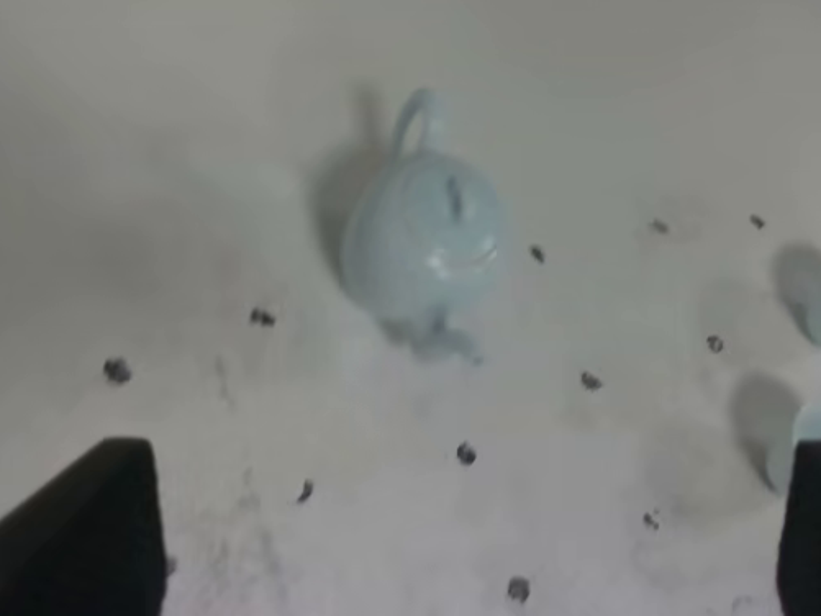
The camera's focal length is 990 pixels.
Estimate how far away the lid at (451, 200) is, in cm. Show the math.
Real size ~ 4.9 cm
Opposite edges: (451, 158), (451, 271)
Size in pixels = 271 - 158 = 113 px
Distance from the camera = focal length * real size / size in pixels = 990 * 4.9 / 113 = 42.9 cm
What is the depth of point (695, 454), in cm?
50.6
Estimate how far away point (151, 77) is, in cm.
47.1
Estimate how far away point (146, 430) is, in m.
0.402
